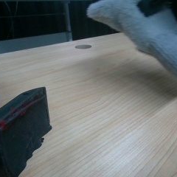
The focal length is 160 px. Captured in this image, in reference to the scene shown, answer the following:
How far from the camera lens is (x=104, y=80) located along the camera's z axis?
29.2 centimetres

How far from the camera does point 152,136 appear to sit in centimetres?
16.8

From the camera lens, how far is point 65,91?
26.5 cm

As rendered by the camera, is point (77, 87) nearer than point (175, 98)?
No

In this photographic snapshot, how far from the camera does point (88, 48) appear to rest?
476mm

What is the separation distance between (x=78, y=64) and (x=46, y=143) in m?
0.23

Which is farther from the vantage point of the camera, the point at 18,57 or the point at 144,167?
the point at 18,57

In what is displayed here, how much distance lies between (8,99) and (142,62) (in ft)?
0.90

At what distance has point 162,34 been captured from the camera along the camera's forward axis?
0.20 metres

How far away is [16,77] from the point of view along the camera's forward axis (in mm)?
325

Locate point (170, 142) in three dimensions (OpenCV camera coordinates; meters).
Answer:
(0.086, 0.057, 0.158)

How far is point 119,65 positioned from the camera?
0.35 metres

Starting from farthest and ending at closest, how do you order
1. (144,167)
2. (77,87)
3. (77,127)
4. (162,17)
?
(77,87)
(162,17)
(77,127)
(144,167)

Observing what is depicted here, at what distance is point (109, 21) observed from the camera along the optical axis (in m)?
0.24

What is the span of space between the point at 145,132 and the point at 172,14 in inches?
6.71

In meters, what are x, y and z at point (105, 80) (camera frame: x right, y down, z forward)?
(0.032, -0.016, 0.294)

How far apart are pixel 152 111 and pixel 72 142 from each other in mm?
111
